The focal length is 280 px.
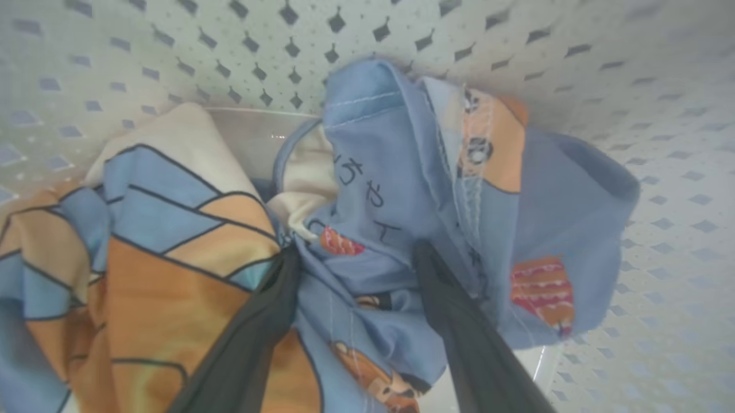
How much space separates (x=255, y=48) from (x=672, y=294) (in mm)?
191

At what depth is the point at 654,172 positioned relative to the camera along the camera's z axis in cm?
11.2

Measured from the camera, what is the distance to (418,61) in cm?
9.0

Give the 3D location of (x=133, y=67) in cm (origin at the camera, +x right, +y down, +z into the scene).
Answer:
(-7.8, -4.4, 9.2)

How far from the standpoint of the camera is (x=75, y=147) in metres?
0.108

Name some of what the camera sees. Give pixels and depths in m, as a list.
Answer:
- clothes (402, 190): 0.103 m

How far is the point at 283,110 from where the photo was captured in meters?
0.129

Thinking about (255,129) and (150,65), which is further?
(255,129)

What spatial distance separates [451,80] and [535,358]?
176 mm

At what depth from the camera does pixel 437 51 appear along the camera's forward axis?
0.085m

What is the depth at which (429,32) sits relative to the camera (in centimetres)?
7.8

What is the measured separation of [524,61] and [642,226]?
0.338ft

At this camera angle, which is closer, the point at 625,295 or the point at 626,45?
the point at 626,45

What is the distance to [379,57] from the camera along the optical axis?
9.0cm

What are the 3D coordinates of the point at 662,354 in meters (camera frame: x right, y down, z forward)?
(0.131, 0.069, 0.116)

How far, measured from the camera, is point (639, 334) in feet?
0.412

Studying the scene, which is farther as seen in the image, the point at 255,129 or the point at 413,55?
the point at 255,129
